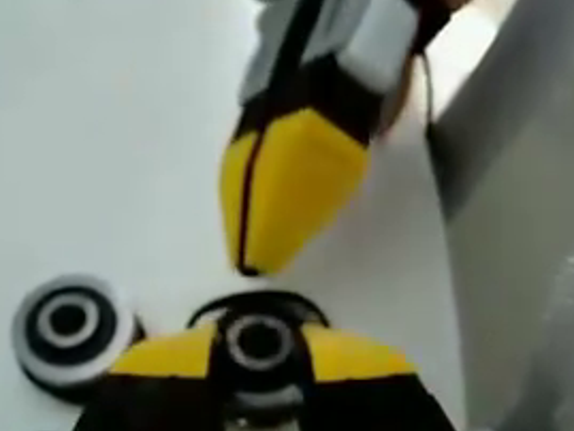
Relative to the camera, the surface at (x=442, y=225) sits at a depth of 196 millimeters.
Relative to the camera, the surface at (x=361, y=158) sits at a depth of 134 millimeters.
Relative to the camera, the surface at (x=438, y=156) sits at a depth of 252 millimeters.
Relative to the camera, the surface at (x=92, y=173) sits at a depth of 208 millimeters.
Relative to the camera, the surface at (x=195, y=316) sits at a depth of 155 millimeters.
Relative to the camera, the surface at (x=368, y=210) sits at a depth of 202 millimeters.
